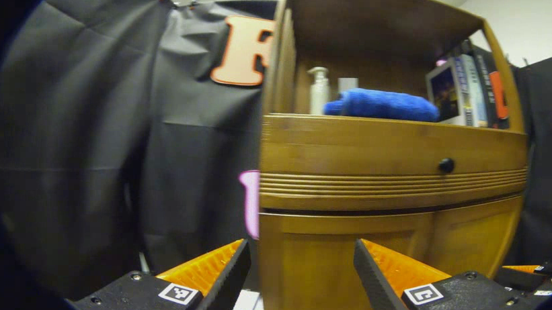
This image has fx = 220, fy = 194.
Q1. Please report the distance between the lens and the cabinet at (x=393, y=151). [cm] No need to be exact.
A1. The cabinet at (x=393, y=151) sits about 26 cm away.

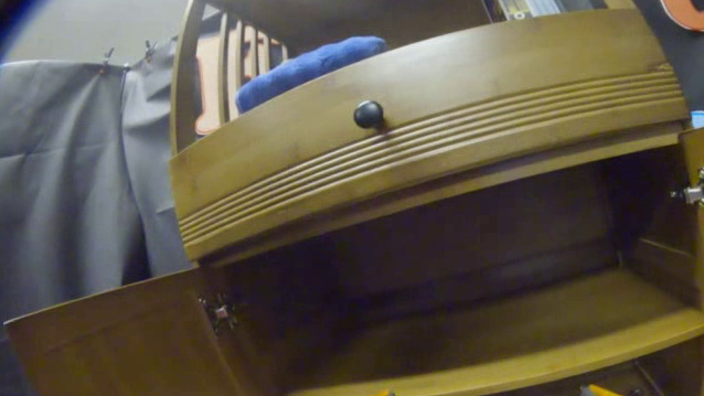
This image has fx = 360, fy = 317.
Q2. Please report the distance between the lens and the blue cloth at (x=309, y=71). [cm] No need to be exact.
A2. The blue cloth at (x=309, y=71) sits about 39 cm away.

